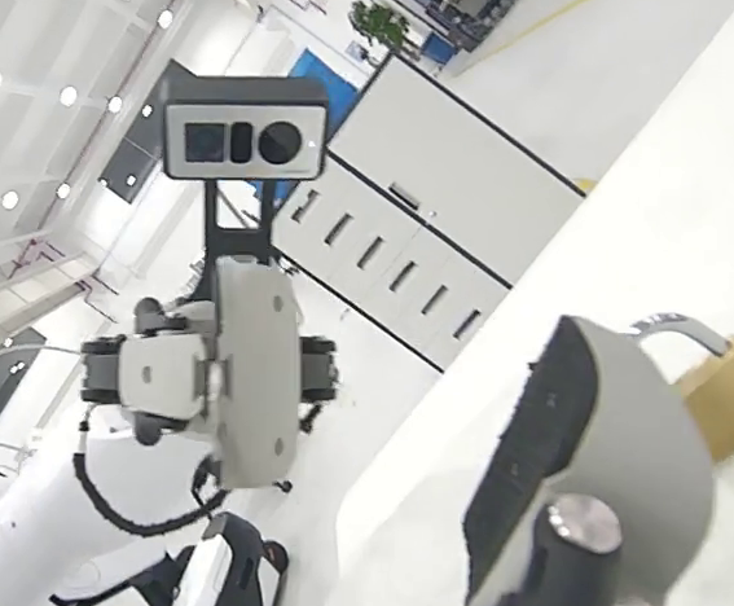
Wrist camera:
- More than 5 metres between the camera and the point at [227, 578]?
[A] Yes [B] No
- [B]
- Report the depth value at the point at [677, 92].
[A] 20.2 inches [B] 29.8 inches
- [A]
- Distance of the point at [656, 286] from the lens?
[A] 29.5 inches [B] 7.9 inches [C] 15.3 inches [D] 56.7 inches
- [C]
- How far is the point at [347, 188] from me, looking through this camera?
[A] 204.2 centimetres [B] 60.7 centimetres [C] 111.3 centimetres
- [A]
